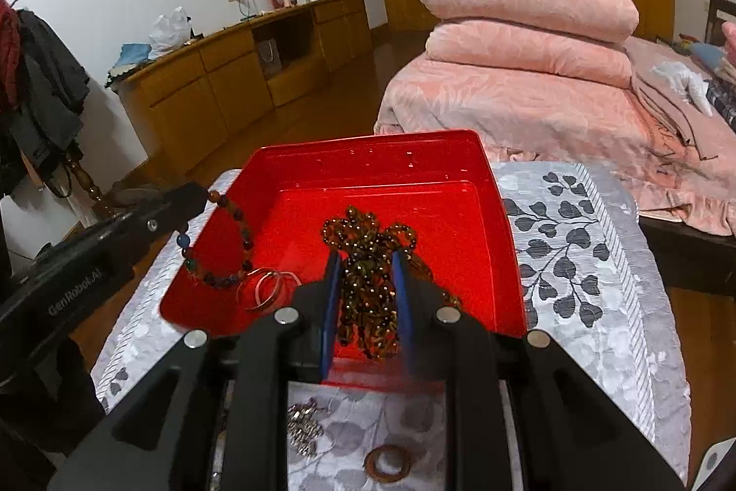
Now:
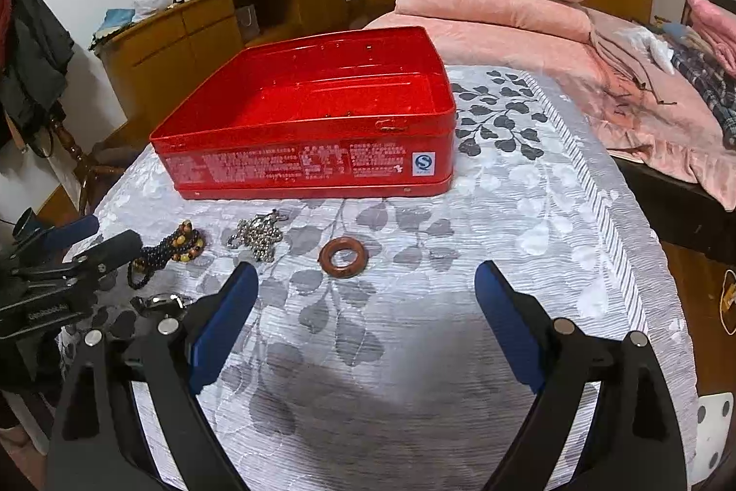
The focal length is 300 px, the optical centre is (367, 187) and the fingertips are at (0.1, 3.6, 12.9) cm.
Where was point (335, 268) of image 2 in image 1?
[380, 474]
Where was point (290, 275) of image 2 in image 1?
[335, 472]
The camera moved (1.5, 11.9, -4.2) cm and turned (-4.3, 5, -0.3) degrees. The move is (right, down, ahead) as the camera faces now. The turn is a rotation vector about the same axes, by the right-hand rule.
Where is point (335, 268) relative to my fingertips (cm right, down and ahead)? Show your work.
In image 1: (380, 474)
Lens distortion: too large to triangulate
Depth by eye ≈ 17.4 cm
Right of the camera ≈ -1.9 cm
Down from the camera ≈ 4.9 cm
Offset = (right, down, depth) - fingertips = (-1.9, 4.9, 17.4) - (0.1, 3.6, 12.9) = (-2.0, 1.3, 4.5) cm
Between the fingers? no
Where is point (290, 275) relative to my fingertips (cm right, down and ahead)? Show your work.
In image 1: (335, 472)
Lens distortion: too large to triangulate
Depth by eye ≈ 17.9 cm
Right of the camera ≈ -4.8 cm
Down from the camera ≈ 5.6 cm
Offset = (right, down, depth) - fingertips = (-4.8, 5.6, 17.9) - (0.1, 3.6, 12.9) = (-4.9, 2.0, 5.0) cm
Between the fingers? no
